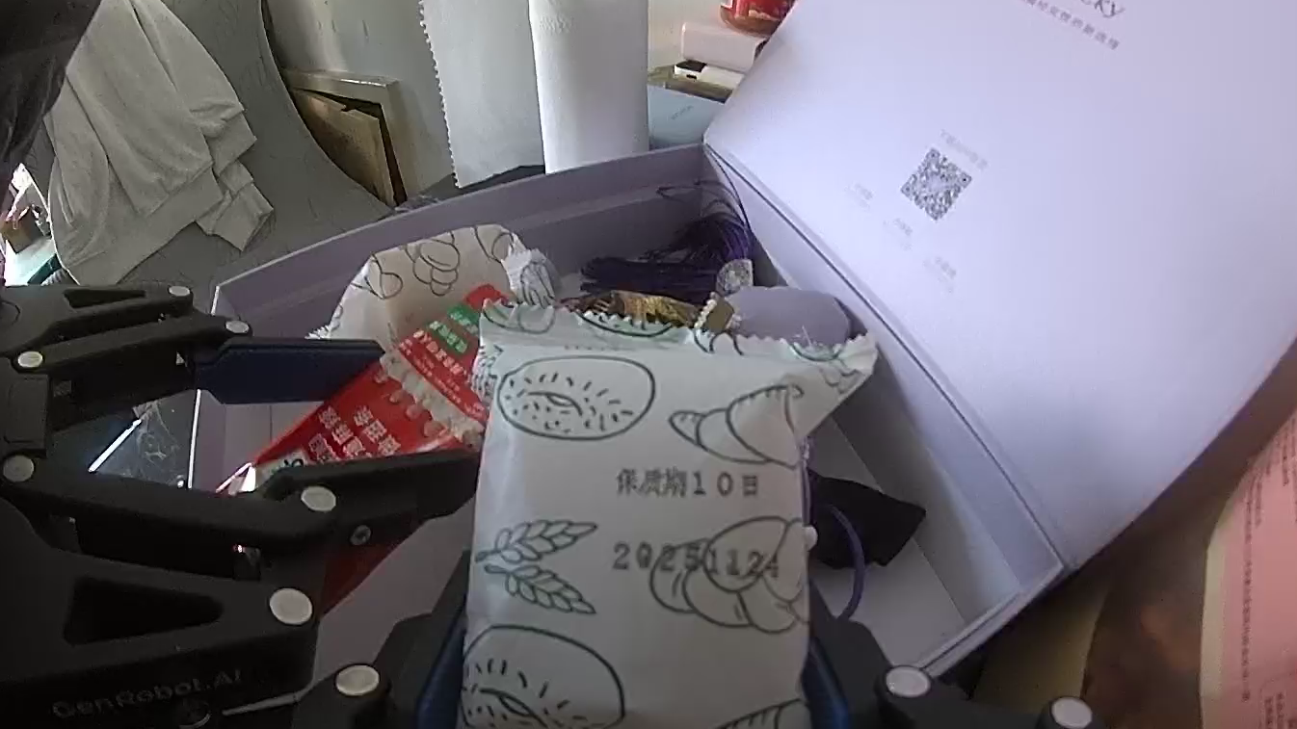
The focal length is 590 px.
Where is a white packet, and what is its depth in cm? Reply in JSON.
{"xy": [640, 566], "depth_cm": 8.2}
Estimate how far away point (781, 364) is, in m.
0.099
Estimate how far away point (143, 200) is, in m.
0.562
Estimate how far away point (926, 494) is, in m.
0.174
